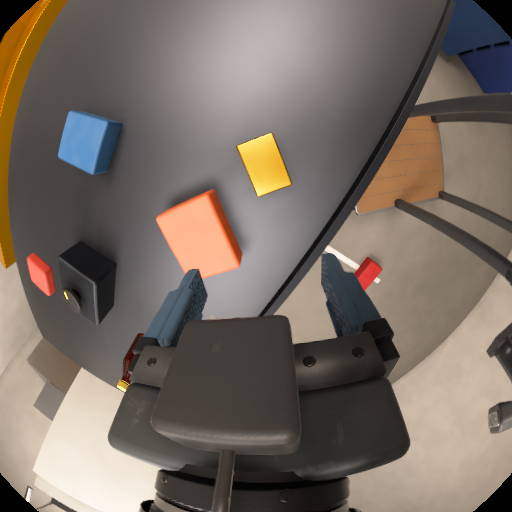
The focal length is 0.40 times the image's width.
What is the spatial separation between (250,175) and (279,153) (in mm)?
56

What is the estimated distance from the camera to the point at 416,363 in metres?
2.087

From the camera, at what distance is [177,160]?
0.965ft

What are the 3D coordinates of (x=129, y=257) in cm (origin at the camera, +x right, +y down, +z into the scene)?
(-27.7, 0.3, 38.3)

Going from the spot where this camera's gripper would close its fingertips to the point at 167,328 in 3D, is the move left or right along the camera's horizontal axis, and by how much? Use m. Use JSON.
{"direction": "left", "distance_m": 0.052}

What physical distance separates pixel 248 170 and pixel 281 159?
0.175 ft

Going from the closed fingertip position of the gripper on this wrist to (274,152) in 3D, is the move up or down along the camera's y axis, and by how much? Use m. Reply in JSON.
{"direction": "up", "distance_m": 0.172}

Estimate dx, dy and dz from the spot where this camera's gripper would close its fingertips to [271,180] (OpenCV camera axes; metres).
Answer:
(0.020, -0.133, 0.140)

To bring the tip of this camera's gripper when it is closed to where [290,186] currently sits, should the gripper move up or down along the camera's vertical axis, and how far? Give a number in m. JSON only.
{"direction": "up", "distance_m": 0.129}

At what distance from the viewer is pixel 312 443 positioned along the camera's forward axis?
3.5cm

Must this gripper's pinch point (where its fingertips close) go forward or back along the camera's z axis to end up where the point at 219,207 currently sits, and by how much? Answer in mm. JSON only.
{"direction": "forward", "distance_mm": 152}

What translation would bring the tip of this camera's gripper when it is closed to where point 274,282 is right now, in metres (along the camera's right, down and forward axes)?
(0.033, 0.036, 0.240)

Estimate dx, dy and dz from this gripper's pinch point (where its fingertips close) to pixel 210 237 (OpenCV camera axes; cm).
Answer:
(-7.3, -4.4, 14.6)

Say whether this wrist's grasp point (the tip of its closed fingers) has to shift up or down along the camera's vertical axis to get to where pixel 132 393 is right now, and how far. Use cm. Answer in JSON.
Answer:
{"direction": "down", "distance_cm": 3.4}

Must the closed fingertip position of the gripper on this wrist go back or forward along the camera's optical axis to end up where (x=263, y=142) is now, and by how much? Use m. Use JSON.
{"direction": "forward", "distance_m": 0.113}

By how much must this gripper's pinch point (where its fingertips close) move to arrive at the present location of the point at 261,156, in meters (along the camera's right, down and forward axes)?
(0.004, -0.166, 0.123)

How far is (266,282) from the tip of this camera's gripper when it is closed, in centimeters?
24.4

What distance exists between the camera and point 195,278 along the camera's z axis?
0.145 meters

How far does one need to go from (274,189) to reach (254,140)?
83 millimetres

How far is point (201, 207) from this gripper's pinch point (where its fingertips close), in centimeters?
17.3
